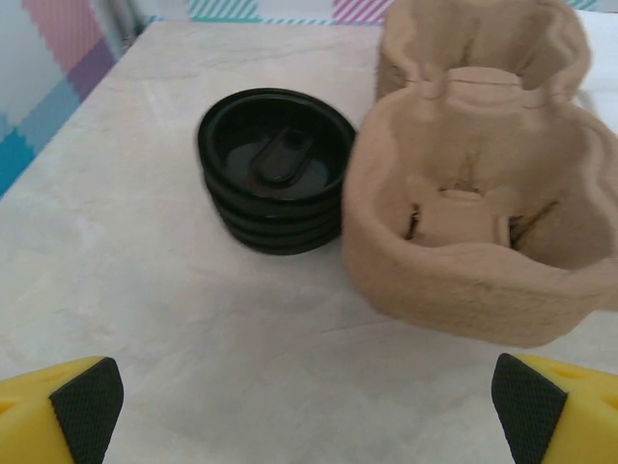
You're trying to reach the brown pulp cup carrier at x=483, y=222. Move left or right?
Right.
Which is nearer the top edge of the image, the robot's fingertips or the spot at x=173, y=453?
The robot's fingertips.
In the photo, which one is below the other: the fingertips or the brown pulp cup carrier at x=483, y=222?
The fingertips.
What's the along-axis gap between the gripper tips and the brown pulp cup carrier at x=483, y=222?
About 3.7 inches.
